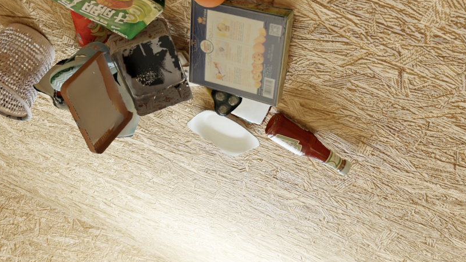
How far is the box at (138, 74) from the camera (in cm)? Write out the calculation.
Opposite edges: (69, 111), (175, 48)
Real size ≈ 25.3 cm
Size in the image = sqrt((175 - 69)^2 + (111 - 48)^2) = 123 px
Focal length ≈ 530 px
Depth = focal length * real size / size in the image = 530 * 25.3 / 123 = 109.0 cm
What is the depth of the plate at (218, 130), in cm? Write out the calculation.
Opposite edges: (196, 114), (249, 150)
Real size ≈ 16.0 cm
Size in the image = sqrt((249 - 196)^2 + (150 - 114)^2) = 64 px
Depth = focal length * real size / size in the image = 530 * 16.0 / 64 = 132.5 cm
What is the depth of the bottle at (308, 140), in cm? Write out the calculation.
Opposite edges: (268, 121), (347, 172)
Real size ≈ 21.2 cm
Size in the image = sqrt((347 - 268)^2 + (172 - 121)^2) = 94 px
Depth = focal length * real size / size in the image = 530 * 21.2 / 94 = 119.5 cm
